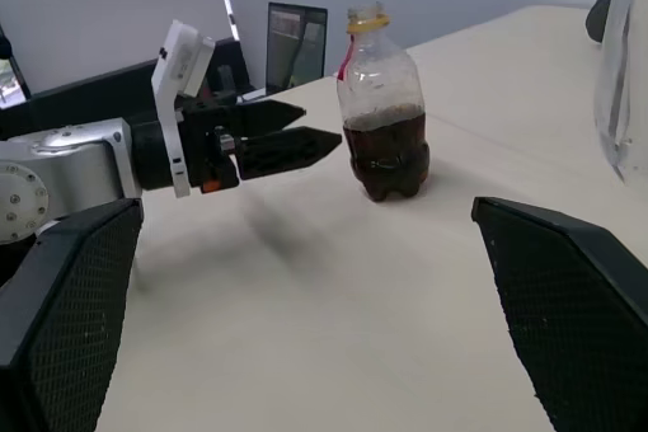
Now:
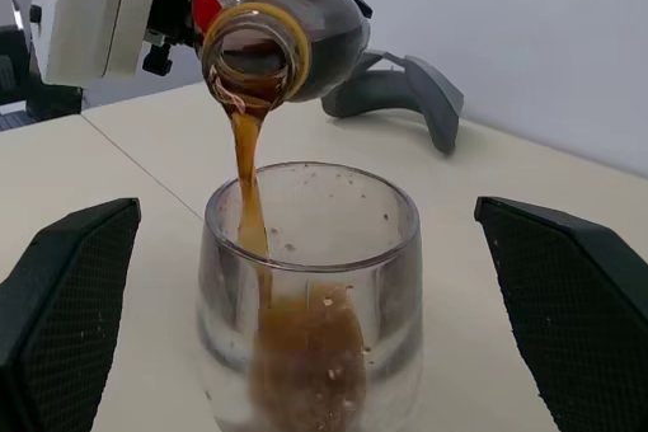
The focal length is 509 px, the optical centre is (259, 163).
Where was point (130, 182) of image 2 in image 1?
hidden
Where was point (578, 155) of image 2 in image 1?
out of view
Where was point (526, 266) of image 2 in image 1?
on the gripper
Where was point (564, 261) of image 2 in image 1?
on the gripper
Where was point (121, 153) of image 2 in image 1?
hidden
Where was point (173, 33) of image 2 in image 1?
moved
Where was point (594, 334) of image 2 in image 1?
on the gripper
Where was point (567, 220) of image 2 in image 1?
on the gripper
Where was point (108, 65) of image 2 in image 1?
moved
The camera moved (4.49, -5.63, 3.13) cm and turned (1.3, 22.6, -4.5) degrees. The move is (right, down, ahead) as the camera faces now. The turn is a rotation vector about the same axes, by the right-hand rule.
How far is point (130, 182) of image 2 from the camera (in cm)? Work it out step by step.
Same point in image 1: hidden, so can't triangulate
Estimated depth: about 54.2 cm
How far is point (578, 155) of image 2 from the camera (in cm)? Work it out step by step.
Same point in image 1: out of view, so can't triangulate
Estimated depth: about 57.9 cm
